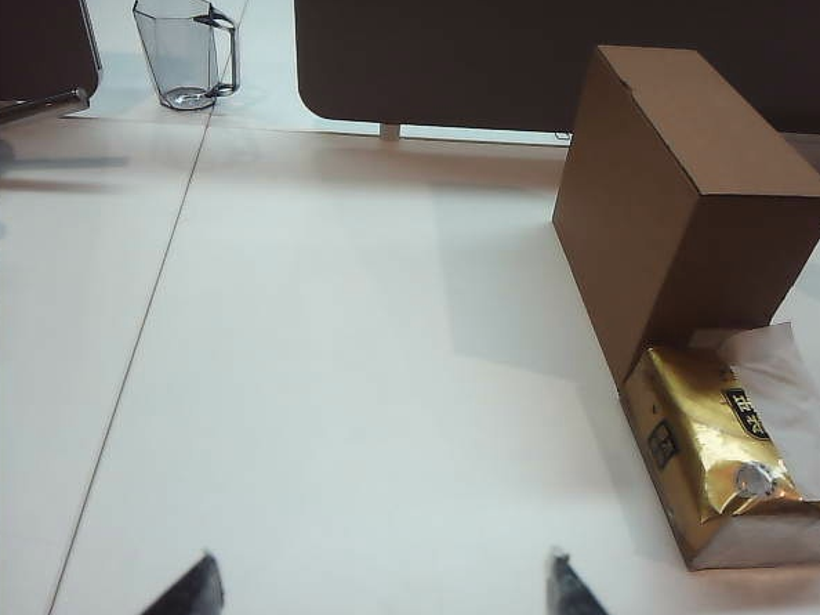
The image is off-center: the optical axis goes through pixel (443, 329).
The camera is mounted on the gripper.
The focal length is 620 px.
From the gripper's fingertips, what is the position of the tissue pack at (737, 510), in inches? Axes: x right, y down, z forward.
(6.8, 2.5, 10.0)

